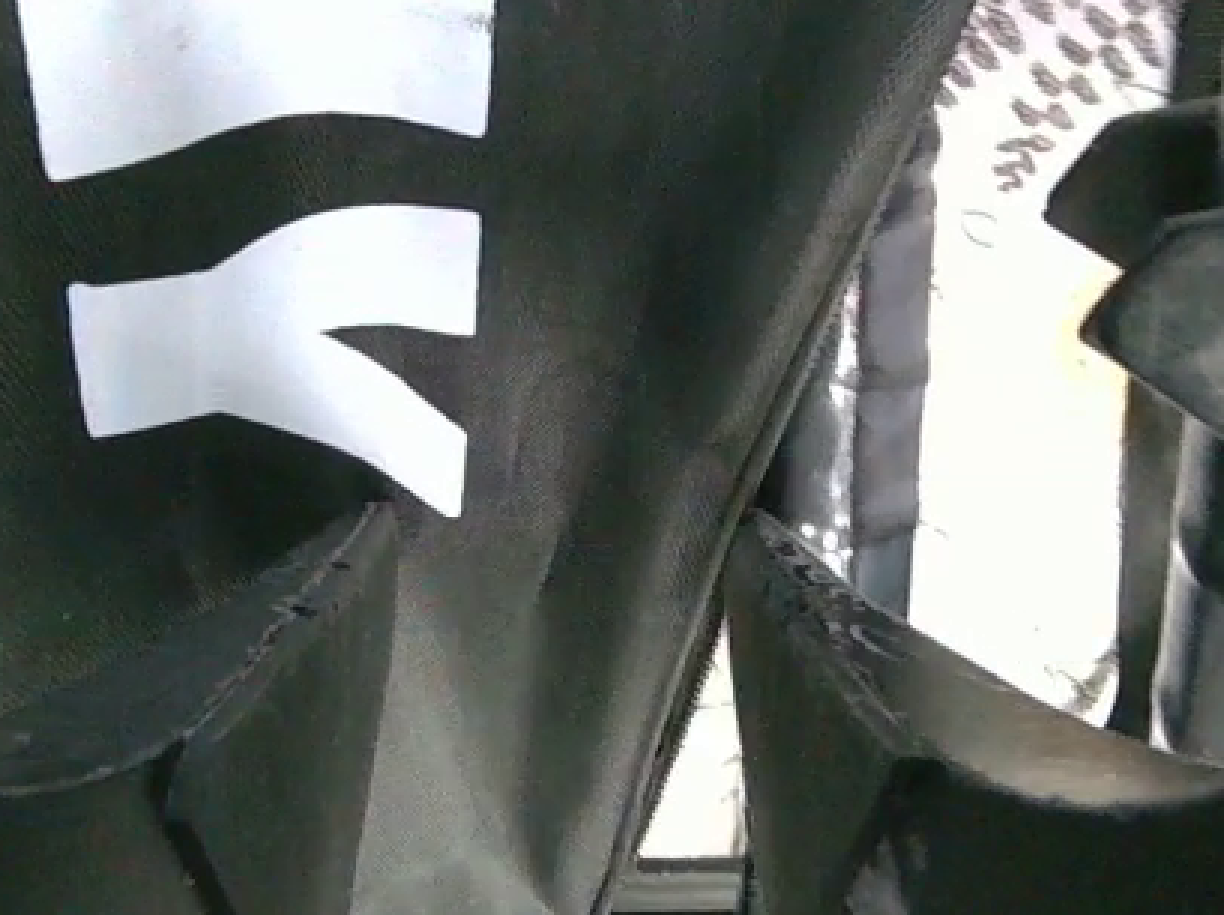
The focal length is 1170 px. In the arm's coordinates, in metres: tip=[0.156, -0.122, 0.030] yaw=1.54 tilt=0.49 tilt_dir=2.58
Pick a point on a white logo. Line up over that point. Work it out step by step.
White logo: at (163, 46)
Where the gripper would land: (533, 489)
Gap right in the picture ≈ -0.040 m
Gap up in the picture ≈ 0.061 m
Picture right, in the arm's axes = (cos(yaw), sin(yaw)) = (cos(1.54), sin(1.54)) = (0.031, 1.000)
Picture up, in the arm's axes = (-sin(yaw), cos(yaw)) = (-1.000, 0.031)
Move = gap right * picture right + gap up * picture up = -0.040 * (0.031, 1.000) + 0.061 * (-1.000, 0.031) = (-0.062, -0.038) m
Target = tip + move = (0.156, -0.122) + (-0.062, -0.038) = (0.094, -0.160) m
Distance to move = sqrt((-0.062)^2 + (-0.038)^2) = 0.073 m
Lined up before moving (within 0.02 m)? 0.073 >= 0.02, so no
